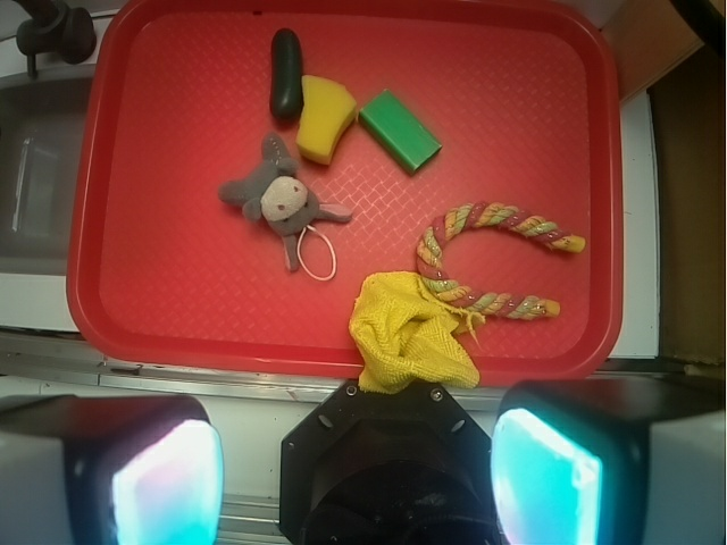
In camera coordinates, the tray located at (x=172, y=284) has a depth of 28.3 cm.
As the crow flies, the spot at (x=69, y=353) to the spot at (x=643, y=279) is 45.8 cm.
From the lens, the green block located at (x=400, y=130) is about 27.1 cm away.
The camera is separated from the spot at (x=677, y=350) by 26.4 cm.
